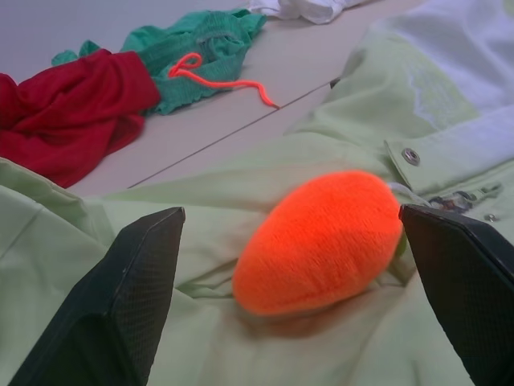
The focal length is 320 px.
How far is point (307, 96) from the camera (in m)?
0.341
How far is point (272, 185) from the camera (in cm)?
21.6
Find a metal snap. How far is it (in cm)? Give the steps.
Position in the image: (409, 154)
Edge pixels: (403, 149), (418, 164)
Size in pixels = √((418 − 403)² + (164 − 149)²) = 21 px
Real size ≈ 1.4 cm
Depth = focal length × real size ÷ size in pixels = 320 × 1.4 ÷ 21 = 21.3 cm
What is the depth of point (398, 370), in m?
0.120
